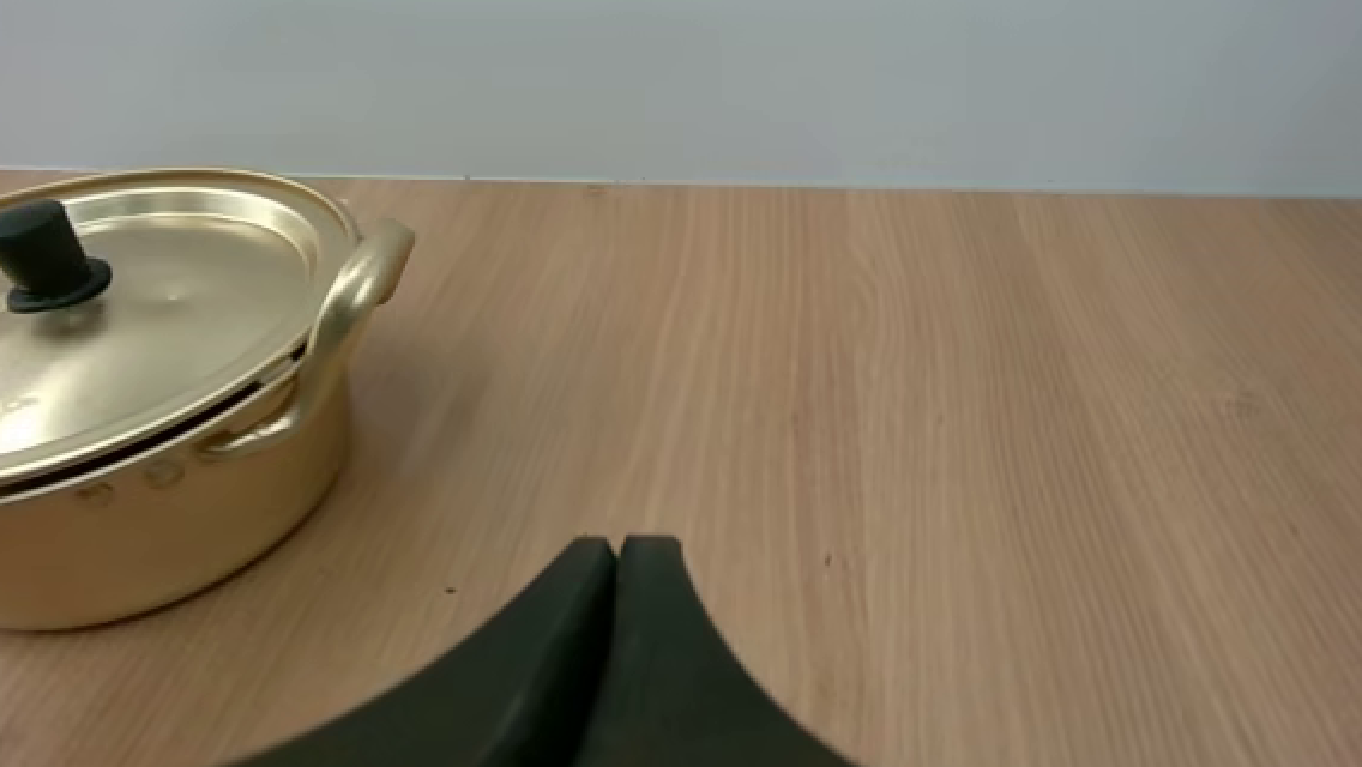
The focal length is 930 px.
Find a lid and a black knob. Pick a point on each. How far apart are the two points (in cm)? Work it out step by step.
Lid: pixel (190, 288), depth ≈ 27.4 cm
Black knob: pixel (32, 240), depth ≈ 25.2 cm
Gap in the image plane ≈ 3.3 cm
Depth gap = 27.4 - 25.2 = 2.2 cm
Straight-line distance = sqrt(gap in the image plane^2 + depth gap^2) = sqrt(3.3^2 + 2.2^2) = 4.0 cm
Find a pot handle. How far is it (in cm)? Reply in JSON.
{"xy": [368, 279], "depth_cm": 24.6}
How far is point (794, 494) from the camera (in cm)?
30.2
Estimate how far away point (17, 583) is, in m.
0.239
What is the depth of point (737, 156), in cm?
48.1
